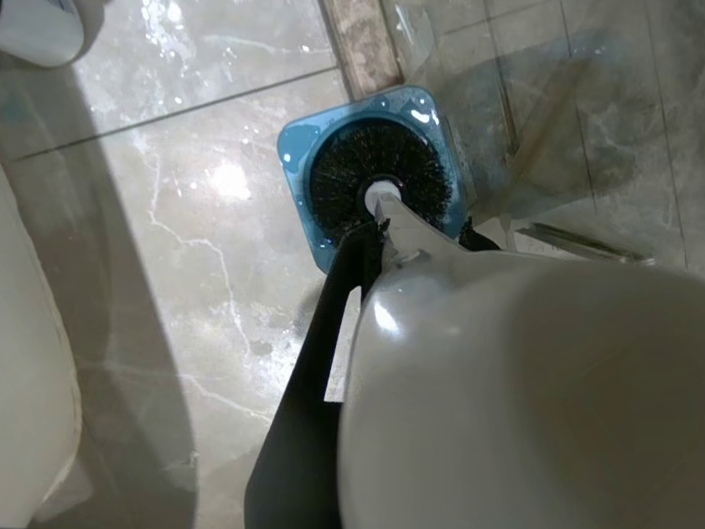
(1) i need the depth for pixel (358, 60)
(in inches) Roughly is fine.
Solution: roughly 17 inches
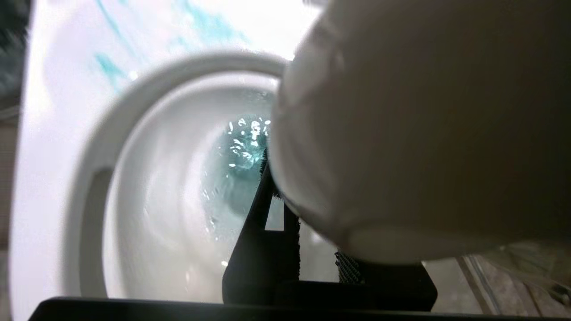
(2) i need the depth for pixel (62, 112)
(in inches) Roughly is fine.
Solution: roughly 9 inches
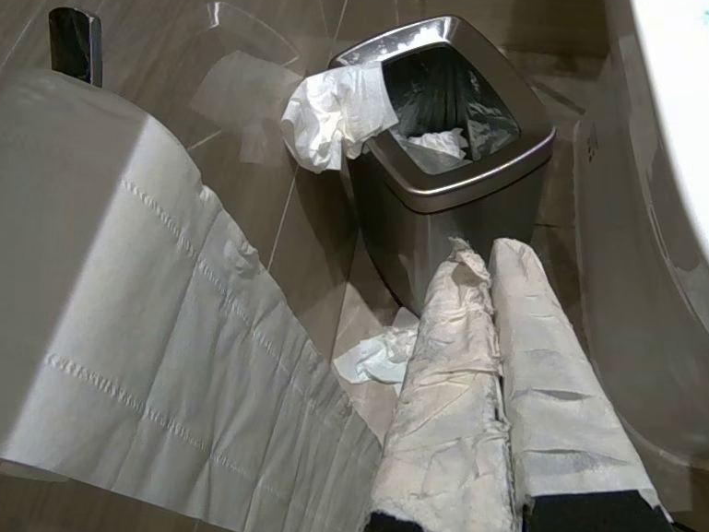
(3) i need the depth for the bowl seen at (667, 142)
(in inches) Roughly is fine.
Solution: roughly 16 inches
